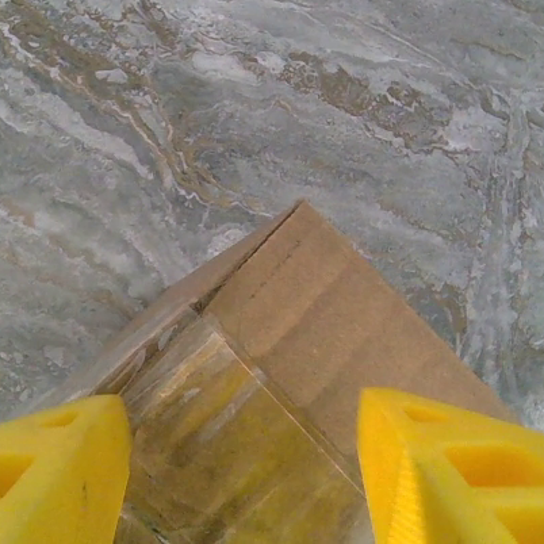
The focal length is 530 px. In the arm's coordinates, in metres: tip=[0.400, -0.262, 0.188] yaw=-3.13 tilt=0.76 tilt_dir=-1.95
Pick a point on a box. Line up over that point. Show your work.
Box: at (240, 374)
Spot straight below the gripper: (229, 418)
Gap right in the image ≈ 0.002 m
Gap up in the image ≈ 0.008 m
Image right, in the arm's axes = (cos(yaw), sin(yaw)) = (cos(-3.13), sin(-3.13)) = (-1.000, -0.012)
Image up, in the arm's axes = (-sin(yaw), cos(yaw)) = (0.012, -1.000)
Move = gap right × image right + gap up × image up = 0.002 × (-1.000, -0.012) + 0.008 × (0.012, -1.000) = (-0.002, -0.008) m
Goal = tip + move = (0.400, -0.262) + (-0.002, -0.008) = (0.398, -0.270) m
Length of the move = √((-0.002)² + (-0.008)²) = 0.008 m
Lined up already (within 0.02 m)? 0.008 < 0.02, so yes
